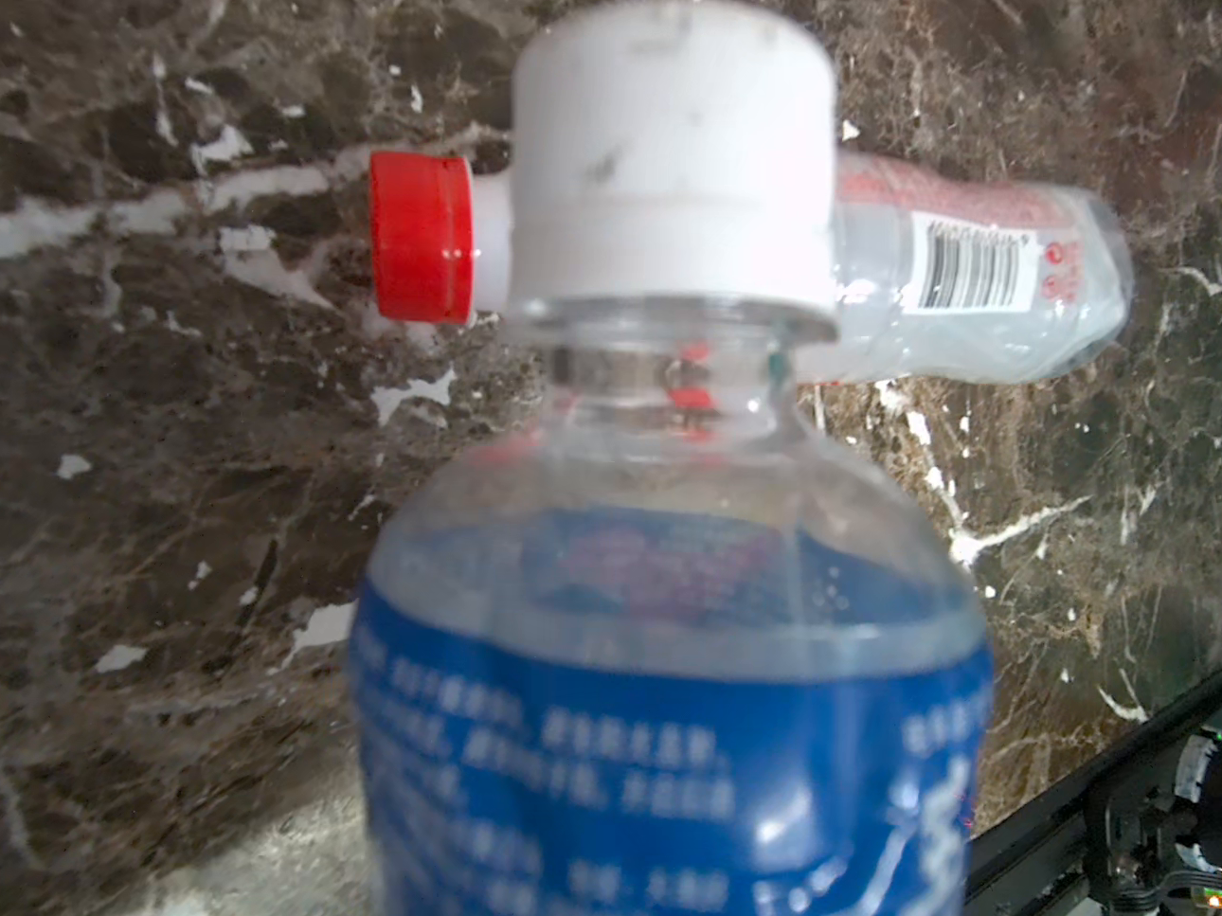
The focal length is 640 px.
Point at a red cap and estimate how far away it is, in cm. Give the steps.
Location: (420, 185)
Opposite edges: (371, 238), (472, 238)
Apparent size = 472 − 371 = 101 px
Physical size ≈ 1.7 cm
Depth = focal length × physical size / apparent size = 640 × 1.7 / 101 = 10.8 cm
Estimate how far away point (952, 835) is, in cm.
6.1
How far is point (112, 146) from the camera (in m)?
0.117
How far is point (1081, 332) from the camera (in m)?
0.181
